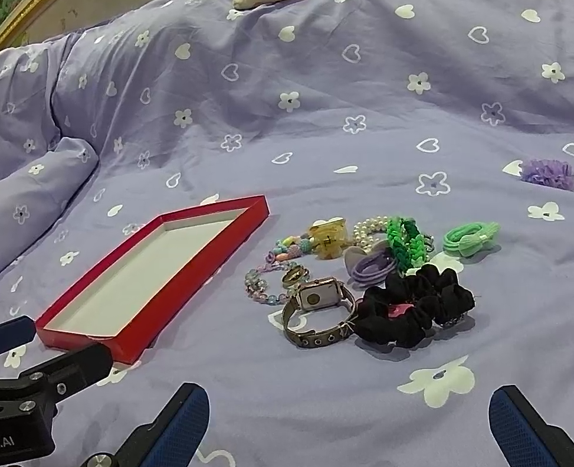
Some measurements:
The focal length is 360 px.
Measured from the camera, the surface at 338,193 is 0.467 meters away.
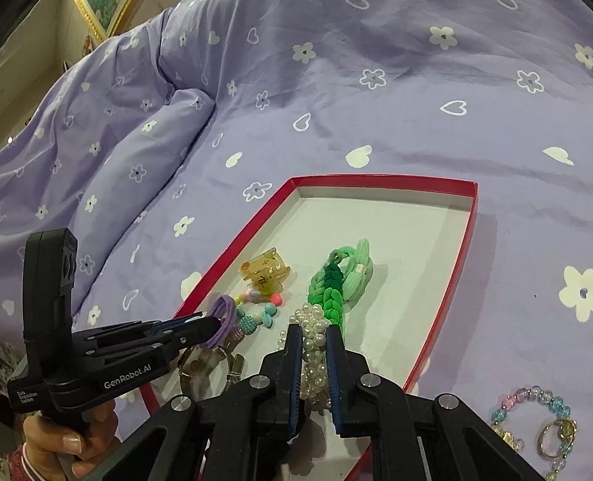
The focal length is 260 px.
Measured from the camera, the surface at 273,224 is 0.290 meters away.
